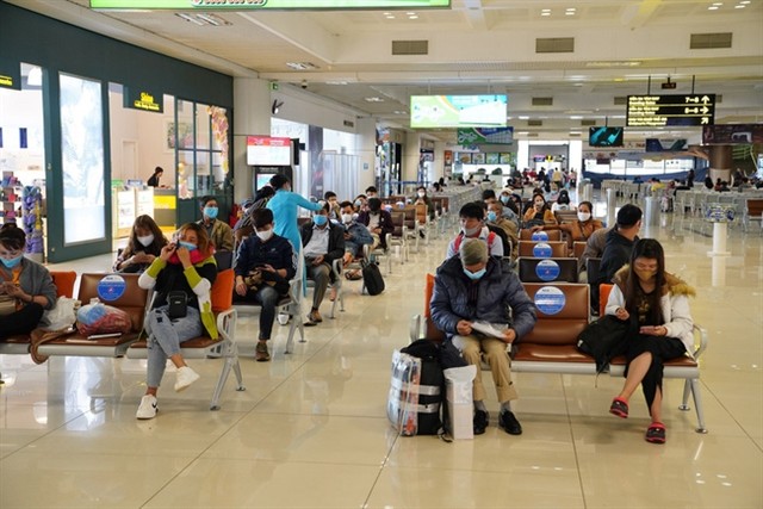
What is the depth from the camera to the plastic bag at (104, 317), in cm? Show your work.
Opposite edges: (75, 320), (130, 317)
Actual size across the view ≈ 39.0 cm
Size in the image = sqrt((130 - 75)^2 + (320 - 317)^2) = 55 px
Focal length ≈ 840 px
Distance from the camera = focal length * actual size / size in the image = 840 * 39.0 / 55 = 595.6 cm
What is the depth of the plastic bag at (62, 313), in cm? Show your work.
Opposite edges: (42, 318), (76, 318)
Actual size across the view ≈ 24.3 cm
Size in the image = 76 - 42 = 34 px
Distance from the camera = focal length * actual size / size in the image = 840 * 24.3 / 34 = 600.4 cm
